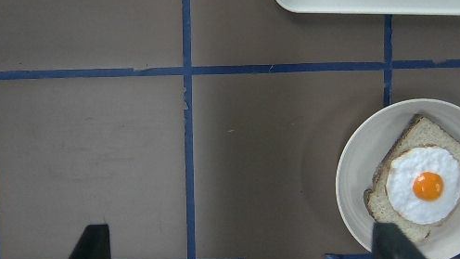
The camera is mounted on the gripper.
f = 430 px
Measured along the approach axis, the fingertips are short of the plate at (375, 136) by 354 millimetres.
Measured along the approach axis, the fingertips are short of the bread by 341 millimetres.
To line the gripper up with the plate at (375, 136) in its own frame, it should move 190 millimetres right and 50 millimetres down.
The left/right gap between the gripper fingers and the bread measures 240 millimetres right.
